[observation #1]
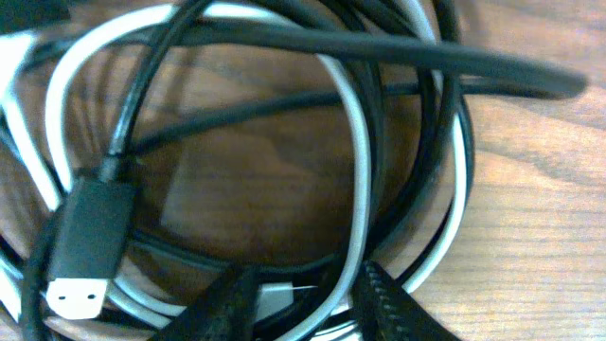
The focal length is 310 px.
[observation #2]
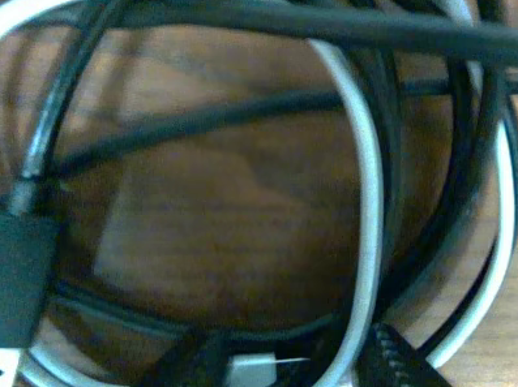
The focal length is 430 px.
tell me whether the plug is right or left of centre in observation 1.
left
